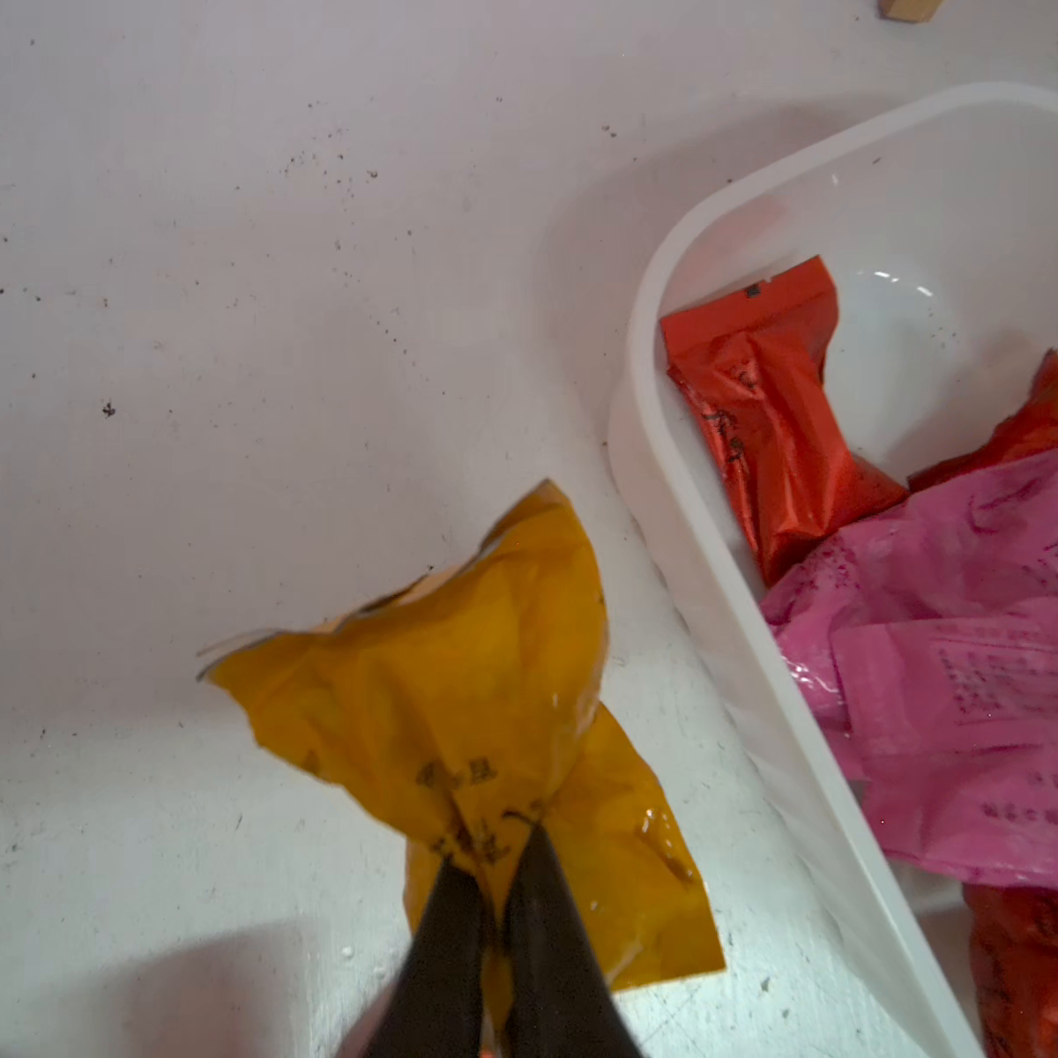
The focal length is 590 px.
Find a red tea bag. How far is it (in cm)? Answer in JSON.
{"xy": [747, 346], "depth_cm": 17.6}
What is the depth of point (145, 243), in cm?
20.1
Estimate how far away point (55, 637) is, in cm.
17.9
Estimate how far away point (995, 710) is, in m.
0.14
